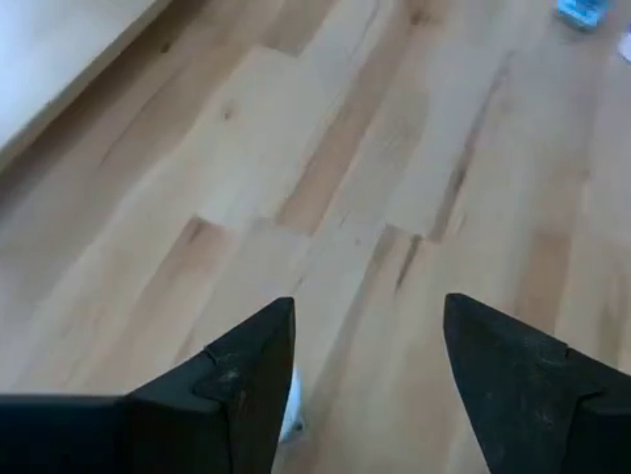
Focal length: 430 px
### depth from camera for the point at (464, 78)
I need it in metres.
Its depth is about 0.384 metres.

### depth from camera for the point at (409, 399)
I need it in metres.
Its depth is about 0.263 metres.

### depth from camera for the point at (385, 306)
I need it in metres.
Its depth is about 0.289 metres.

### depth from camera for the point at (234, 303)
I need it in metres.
Its depth is about 0.288 metres.

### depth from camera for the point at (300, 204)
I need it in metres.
Its depth is about 0.322 metres.

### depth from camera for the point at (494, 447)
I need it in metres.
Its depth is about 0.079 metres.

